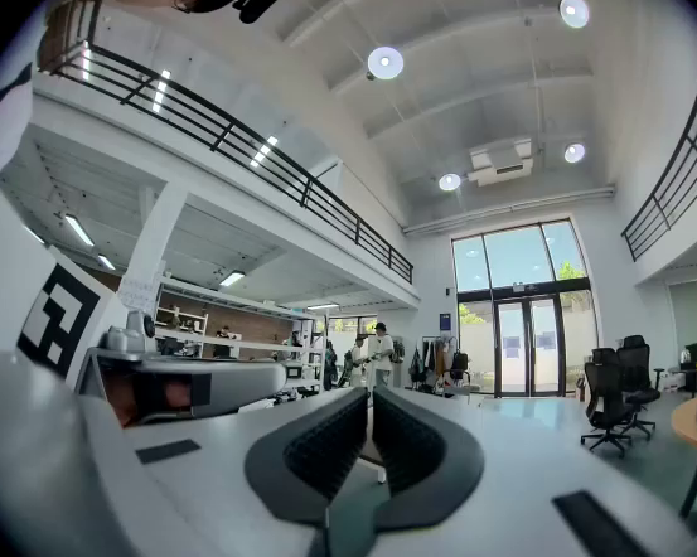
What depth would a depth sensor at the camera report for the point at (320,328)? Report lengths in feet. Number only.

24.3

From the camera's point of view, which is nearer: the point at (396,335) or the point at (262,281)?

point at (262,281)

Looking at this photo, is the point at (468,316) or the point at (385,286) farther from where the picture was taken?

point at (468,316)

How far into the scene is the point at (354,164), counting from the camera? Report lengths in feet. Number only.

13.7

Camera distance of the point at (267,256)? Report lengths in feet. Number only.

10.1

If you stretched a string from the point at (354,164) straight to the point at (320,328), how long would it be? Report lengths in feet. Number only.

19.1

